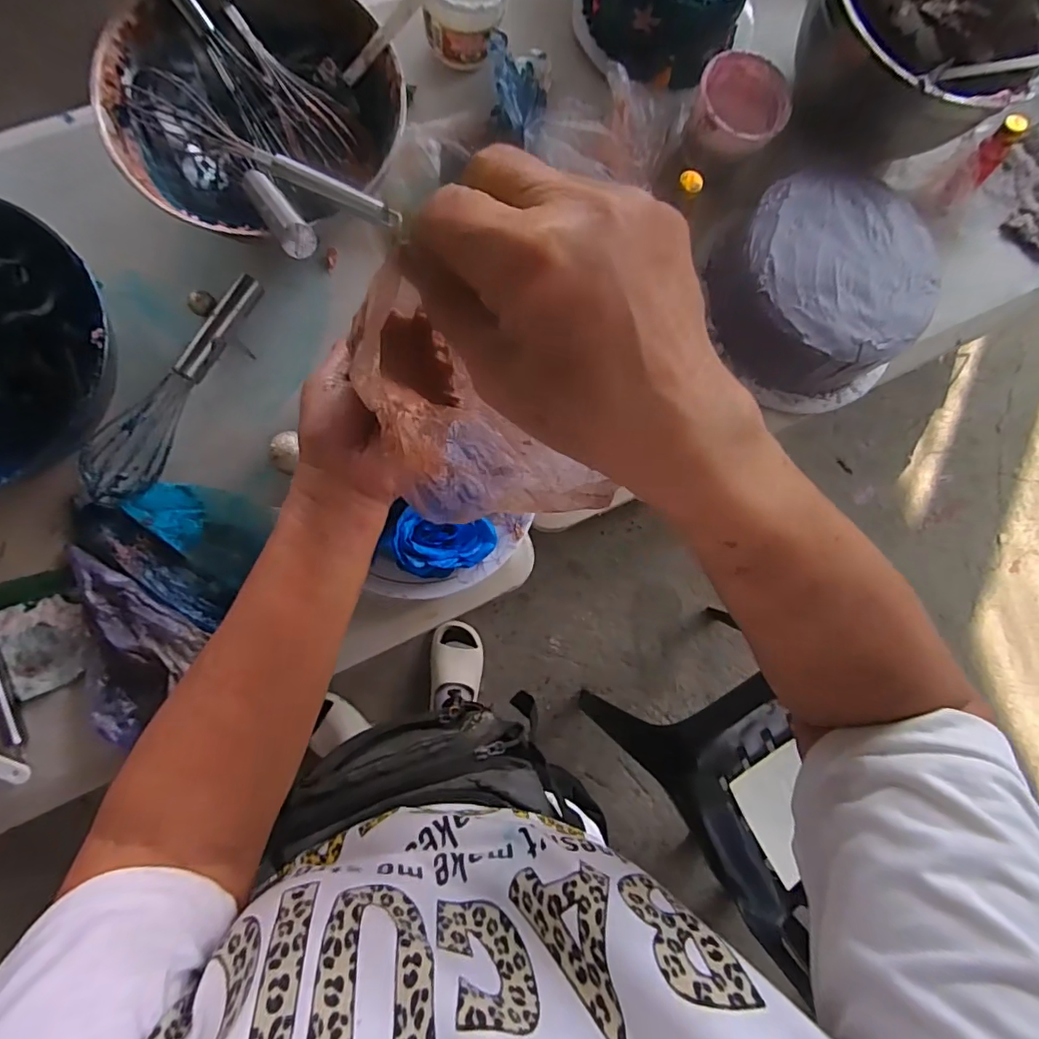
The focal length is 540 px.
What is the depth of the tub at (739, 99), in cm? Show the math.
Endpoints: (736, 50), (736, 160)
Real size: about 11.6 cm
Size in pixels = 160 - 50 = 110 px
Depth = focal length * real size / size in pixels = 540 * 11.6 / 110 = 56.9 cm
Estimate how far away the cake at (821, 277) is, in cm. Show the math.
Endpoints: (818, 170), (818, 412)
Real size: about 24.8 cm
Size in pixels = 412 - 170 = 242 px
Depth = focal length * real size / size in pixels = 540 * 24.8 / 242 = 55.3 cm
